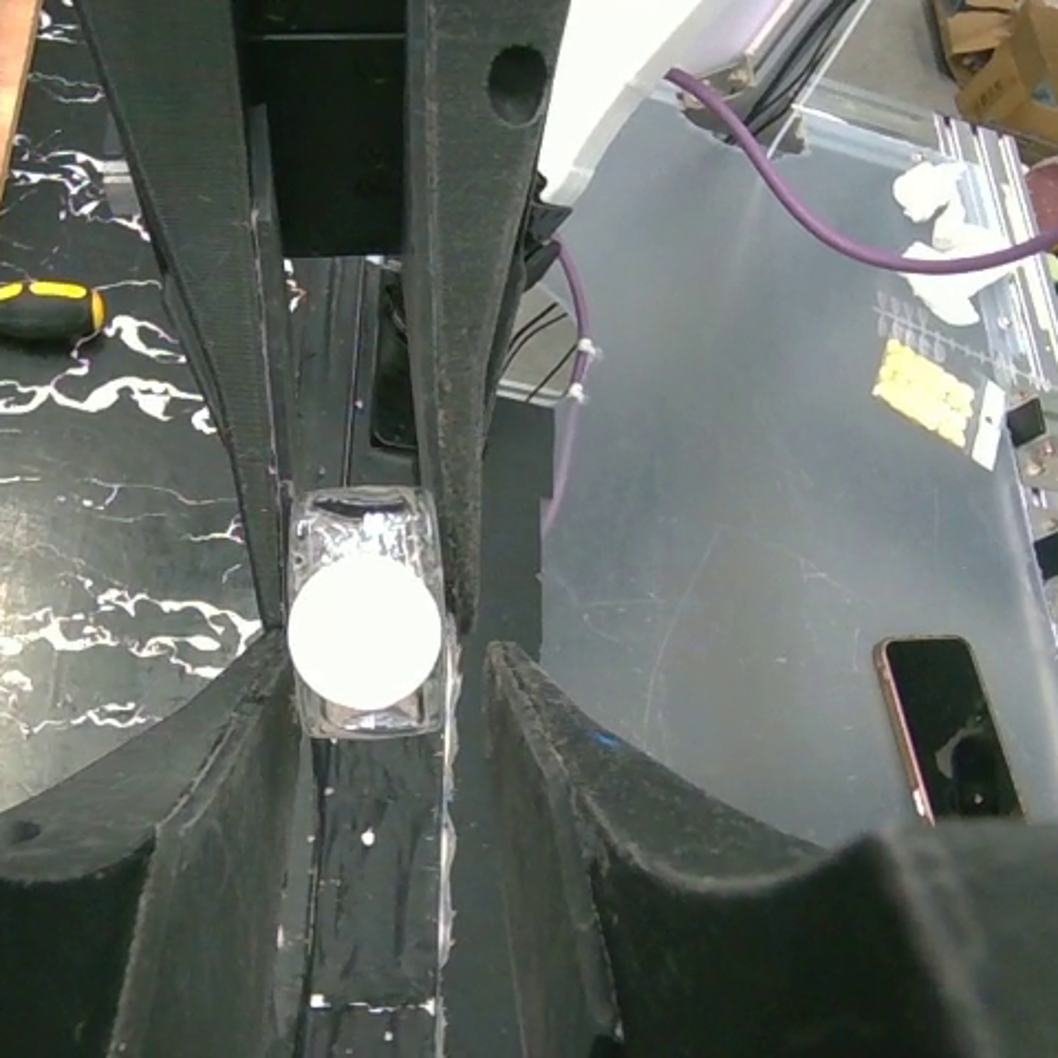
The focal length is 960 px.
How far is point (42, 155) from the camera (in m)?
0.575
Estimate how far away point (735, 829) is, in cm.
7.4
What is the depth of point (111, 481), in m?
0.511
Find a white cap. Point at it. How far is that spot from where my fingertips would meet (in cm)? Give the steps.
Where the fingertips would meet: at (388, 651), depth ≈ 14.9 cm
White cap: at (364, 611), depth ≈ 9.7 cm
Ahead = object depth - fingertip depth = 9.7 - 14.9 = -5.2 cm
Right of the fingertips ≈ -0.2 cm
Down from the fingertips ≈ -1.0 cm
Straight-line distance = √(ahead² + right² + down²) = √((-5.2)² + (-0.2)² + (-1.0)²) = 5.3 cm
